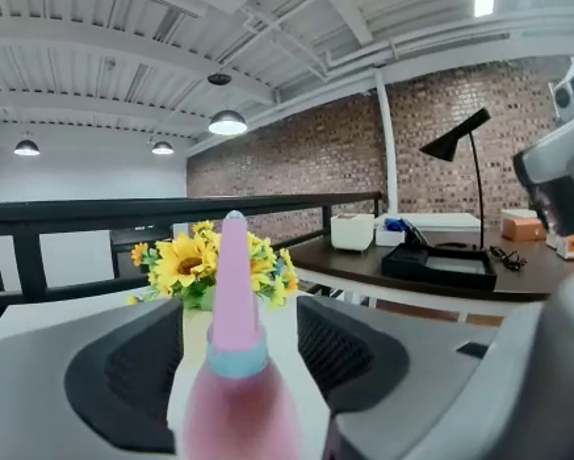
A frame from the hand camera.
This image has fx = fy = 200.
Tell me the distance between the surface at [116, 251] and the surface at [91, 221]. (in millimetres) approx. 6175 millimetres
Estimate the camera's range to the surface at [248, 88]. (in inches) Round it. approx. 118 inches
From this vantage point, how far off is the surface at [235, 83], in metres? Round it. approx. 2.74 metres
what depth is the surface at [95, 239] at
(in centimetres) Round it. approx. 360 centimetres
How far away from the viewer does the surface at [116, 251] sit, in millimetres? approx. 4552 millimetres
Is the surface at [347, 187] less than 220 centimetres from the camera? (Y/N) N
